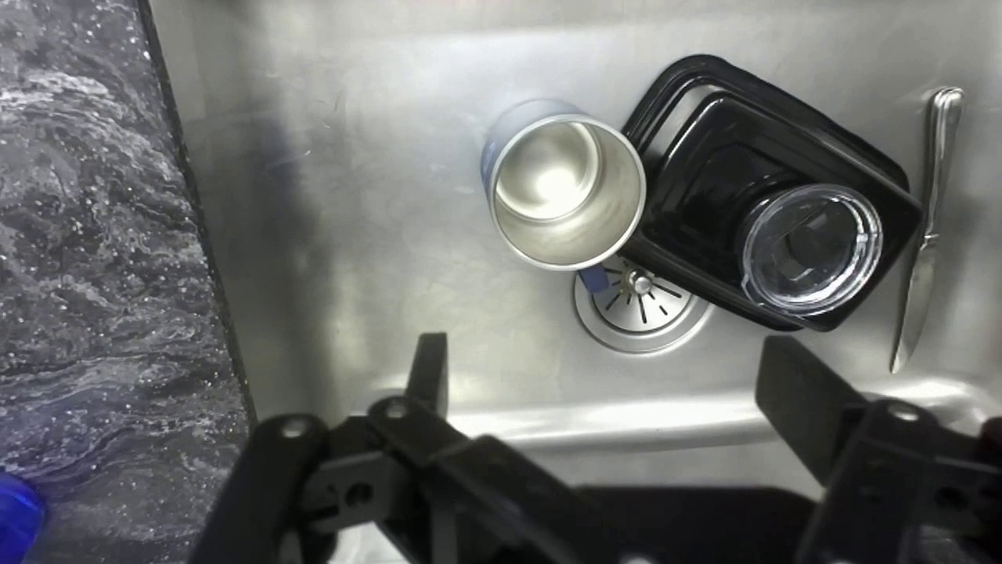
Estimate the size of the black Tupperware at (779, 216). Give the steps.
Actual span ≈ 20.4 cm
Opposite edges: (624, 128), (883, 276)
Span in the image = √((883 − 624)² + (276 − 128)²) = 298 px
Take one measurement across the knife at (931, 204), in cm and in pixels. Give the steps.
Actual span ≈ 21.6 cm
Opposite edges: (909, 357), (949, 87)
Span in the image = √((949 − 909)² + (357 − 87)²) = 273 px
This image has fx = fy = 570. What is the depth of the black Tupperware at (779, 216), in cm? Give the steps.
Distance = focal length × actual span ÷ span in the image = 570 × 20.4 ÷ 298 = 39.0 cm
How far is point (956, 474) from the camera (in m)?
0.110
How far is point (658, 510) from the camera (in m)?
0.087
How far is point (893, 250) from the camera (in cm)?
39.0
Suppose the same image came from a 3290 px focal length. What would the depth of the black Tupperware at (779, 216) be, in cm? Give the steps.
Distance = focal length × actual span ÷ span in the image = 3290 × 20.4 ÷ 298 = 225.2 cm
